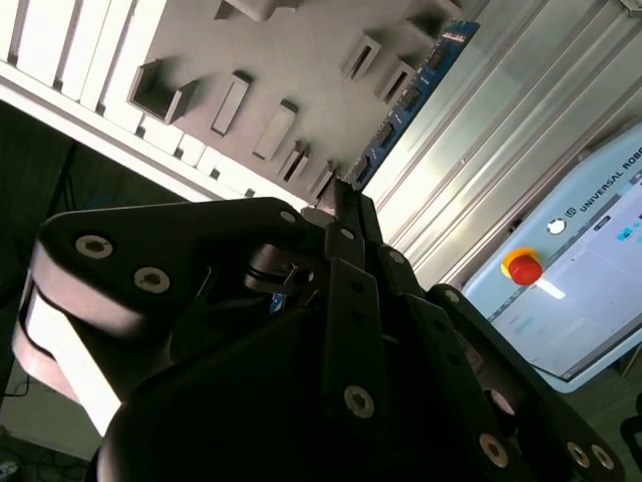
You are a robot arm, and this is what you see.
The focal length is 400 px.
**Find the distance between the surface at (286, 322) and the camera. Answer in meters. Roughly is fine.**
0.09 meters.

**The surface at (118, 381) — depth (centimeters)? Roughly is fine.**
7 centimeters.

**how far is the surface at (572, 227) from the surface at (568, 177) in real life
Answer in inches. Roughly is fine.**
2 inches.

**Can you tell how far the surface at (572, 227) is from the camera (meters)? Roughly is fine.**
0.38 meters.

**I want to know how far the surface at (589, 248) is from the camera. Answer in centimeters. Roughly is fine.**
39 centimeters.

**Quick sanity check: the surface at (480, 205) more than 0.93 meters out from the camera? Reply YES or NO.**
NO.

